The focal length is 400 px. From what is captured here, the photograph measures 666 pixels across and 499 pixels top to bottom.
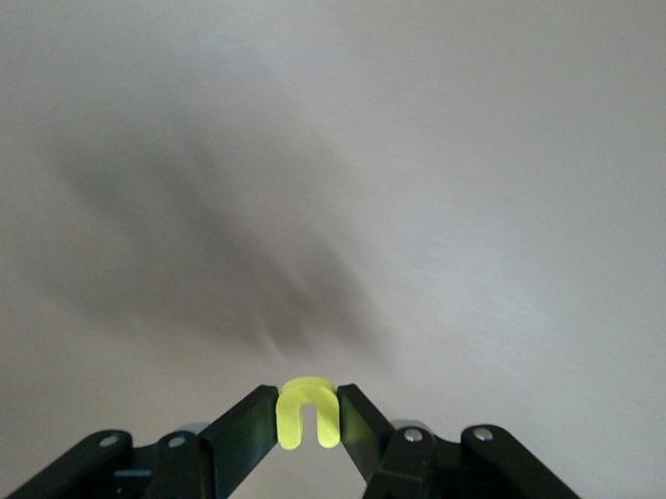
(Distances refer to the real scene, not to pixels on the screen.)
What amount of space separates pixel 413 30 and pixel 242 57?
8.1cm

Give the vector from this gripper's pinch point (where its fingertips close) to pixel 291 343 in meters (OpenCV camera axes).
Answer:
(-0.011, -0.013, 0.041)

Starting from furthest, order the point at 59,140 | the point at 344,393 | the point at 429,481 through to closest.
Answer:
the point at 59,140
the point at 344,393
the point at 429,481

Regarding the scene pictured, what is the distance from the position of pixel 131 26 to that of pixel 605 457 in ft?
1.06

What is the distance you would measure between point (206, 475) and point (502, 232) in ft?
0.55

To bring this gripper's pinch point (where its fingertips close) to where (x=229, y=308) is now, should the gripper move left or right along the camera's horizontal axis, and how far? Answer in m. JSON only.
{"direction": "left", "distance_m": 0.043}

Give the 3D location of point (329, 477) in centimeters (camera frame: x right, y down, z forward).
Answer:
(-0.3, 12.1, 21.4)

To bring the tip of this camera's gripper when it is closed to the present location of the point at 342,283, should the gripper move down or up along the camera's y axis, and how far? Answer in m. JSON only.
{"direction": "up", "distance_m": 0.044}

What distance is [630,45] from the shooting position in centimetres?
19.0

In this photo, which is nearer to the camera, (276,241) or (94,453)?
(94,453)

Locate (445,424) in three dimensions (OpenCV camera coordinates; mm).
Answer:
(58, 91, 211)

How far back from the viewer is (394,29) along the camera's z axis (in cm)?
18.8

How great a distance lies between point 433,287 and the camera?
0.20 metres

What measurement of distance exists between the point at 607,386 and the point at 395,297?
0.399ft

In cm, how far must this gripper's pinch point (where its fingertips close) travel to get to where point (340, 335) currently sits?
4.6

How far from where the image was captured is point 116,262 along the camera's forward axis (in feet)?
0.66

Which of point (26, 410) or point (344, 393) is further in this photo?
point (26, 410)

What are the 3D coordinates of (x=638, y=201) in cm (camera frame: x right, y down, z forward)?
(15.1, -2.5, 19.8)

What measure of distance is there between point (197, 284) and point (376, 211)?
0.316 feet

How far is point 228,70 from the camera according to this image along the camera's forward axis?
7.46 inches

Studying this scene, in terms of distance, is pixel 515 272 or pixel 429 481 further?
pixel 515 272

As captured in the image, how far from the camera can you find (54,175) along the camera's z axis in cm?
19.5

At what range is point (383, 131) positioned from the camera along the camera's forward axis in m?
0.19

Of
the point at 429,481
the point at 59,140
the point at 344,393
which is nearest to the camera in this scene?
the point at 429,481

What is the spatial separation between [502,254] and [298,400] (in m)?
0.12

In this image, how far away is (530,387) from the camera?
0.21m

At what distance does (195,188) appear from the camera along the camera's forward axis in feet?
0.64
